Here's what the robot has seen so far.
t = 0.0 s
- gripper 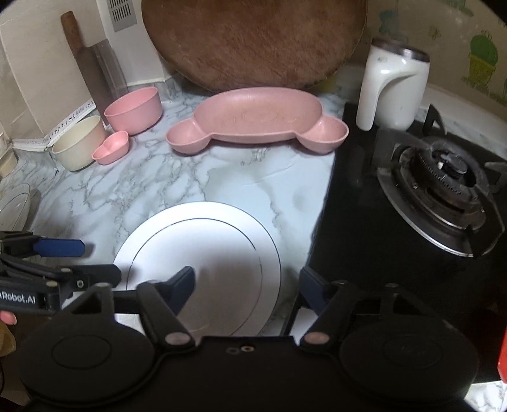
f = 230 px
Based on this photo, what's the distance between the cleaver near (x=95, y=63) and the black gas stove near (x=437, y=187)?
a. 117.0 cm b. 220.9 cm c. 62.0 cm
c.
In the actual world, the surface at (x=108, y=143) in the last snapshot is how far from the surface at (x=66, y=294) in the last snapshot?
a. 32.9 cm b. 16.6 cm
a.
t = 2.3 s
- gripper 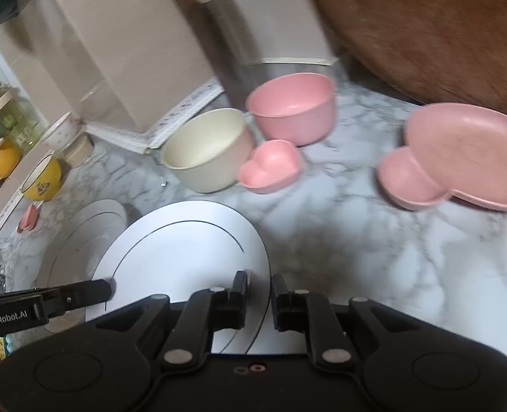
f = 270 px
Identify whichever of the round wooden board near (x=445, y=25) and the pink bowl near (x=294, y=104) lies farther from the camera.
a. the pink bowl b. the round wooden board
a.
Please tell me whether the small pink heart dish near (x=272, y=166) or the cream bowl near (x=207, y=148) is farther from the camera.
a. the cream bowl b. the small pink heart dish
a.
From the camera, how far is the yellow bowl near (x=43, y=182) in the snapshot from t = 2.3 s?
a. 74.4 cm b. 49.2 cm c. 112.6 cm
b.
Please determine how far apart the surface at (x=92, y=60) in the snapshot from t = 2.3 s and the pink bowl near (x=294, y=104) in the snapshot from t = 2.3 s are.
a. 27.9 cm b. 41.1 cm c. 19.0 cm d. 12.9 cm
a.
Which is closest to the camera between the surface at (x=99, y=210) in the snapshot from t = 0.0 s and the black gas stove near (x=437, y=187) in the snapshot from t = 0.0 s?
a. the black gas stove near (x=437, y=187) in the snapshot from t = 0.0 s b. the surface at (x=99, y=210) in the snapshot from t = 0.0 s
a.
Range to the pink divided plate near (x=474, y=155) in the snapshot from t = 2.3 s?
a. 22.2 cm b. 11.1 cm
a.
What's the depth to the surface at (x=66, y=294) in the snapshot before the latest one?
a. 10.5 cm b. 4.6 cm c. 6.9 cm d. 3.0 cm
a.
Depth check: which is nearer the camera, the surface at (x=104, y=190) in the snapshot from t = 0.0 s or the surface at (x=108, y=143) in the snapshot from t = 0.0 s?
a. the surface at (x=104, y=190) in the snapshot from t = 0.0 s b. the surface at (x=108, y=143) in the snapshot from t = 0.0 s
a.
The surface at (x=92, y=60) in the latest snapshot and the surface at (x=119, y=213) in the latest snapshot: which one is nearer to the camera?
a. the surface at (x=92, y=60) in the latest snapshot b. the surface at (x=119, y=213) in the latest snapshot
a.
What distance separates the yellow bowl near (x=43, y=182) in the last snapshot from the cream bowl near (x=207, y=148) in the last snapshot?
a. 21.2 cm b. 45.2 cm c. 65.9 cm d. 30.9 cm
b.
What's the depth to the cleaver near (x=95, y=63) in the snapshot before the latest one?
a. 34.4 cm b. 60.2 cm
a.
